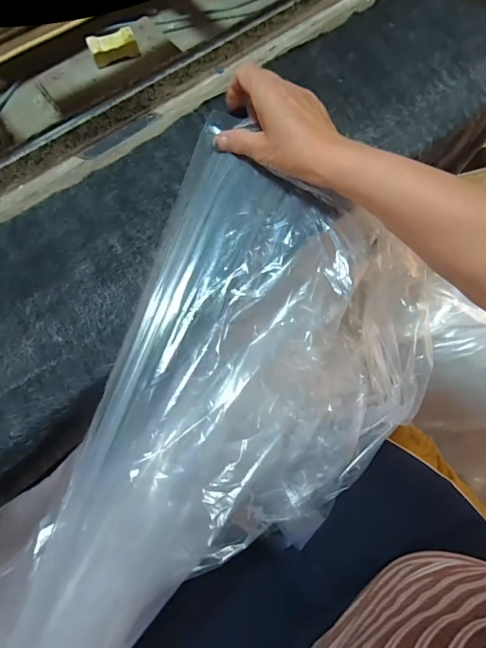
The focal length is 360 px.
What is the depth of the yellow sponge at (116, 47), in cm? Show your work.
Opposite edges: (91, 53), (136, 38)
Real size ≈ 5.1 cm
Size in pixels = √((136 - 91)² + (53 - 38)²) = 47 px
Depth = focal length × real size / size in pixels = 360 × 5.1 / 47 = 39.1 cm
